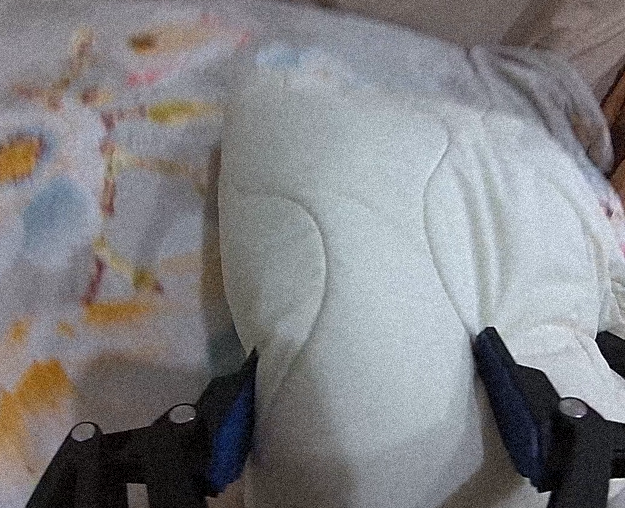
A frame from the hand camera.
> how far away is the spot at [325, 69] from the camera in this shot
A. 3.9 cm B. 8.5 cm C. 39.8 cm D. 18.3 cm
C
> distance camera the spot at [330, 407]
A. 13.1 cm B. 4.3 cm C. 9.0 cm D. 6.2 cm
C
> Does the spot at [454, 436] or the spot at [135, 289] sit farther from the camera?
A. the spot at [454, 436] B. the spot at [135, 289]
B
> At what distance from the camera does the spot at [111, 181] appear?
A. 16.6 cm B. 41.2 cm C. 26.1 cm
C
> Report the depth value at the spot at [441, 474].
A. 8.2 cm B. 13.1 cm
A
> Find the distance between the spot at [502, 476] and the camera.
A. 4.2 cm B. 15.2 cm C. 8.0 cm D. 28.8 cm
C
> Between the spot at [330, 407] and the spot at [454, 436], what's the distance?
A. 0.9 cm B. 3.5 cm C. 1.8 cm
B
